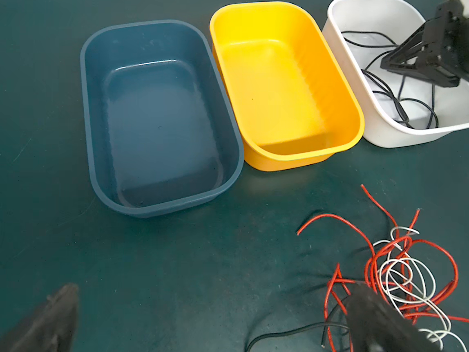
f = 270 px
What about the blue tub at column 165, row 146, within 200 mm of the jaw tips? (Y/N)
N
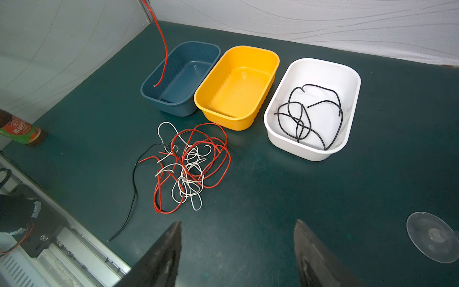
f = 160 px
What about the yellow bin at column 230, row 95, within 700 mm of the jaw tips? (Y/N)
Y
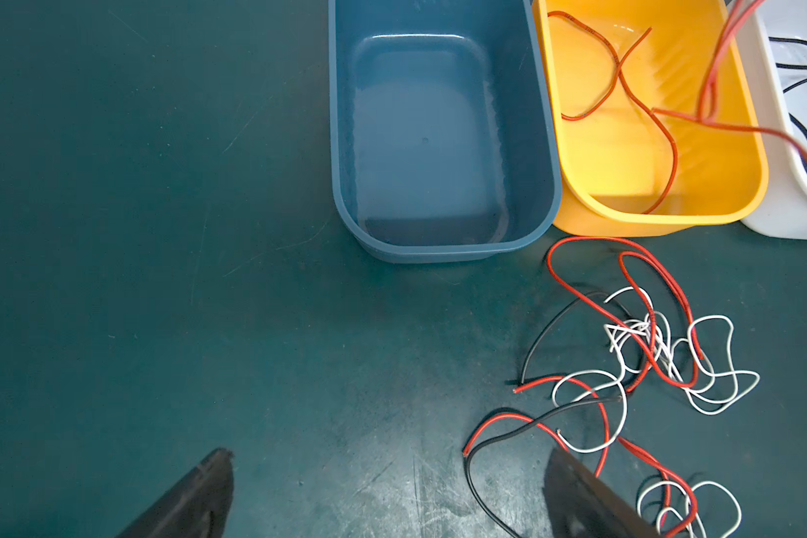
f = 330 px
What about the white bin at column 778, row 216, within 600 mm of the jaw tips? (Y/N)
Y
